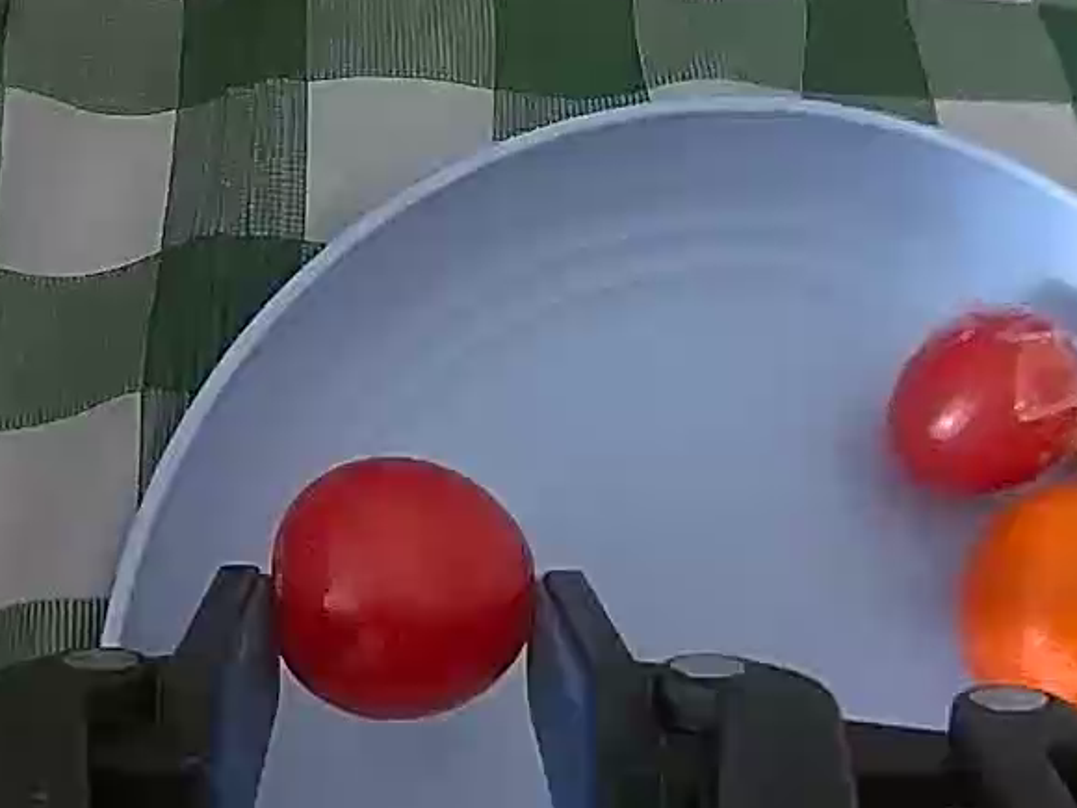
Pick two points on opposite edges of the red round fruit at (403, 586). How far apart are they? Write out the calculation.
Physical size ≈ 2.8 cm
Endpoints: (403, 457), (403, 719)
Size in pixels = 719 - 457 = 262 px
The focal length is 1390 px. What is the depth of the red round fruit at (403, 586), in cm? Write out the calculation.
Depth = focal length · physical size / size in pixels = 1390 · 2.8 / 262 = 14.9 cm
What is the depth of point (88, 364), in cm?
20.5
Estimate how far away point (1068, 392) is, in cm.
18.7
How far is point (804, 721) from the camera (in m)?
0.092
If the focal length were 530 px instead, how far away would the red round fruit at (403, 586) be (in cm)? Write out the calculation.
Depth = focal length · physical size / size in pixels = 530 · 2.8 / 262 = 5.7 cm
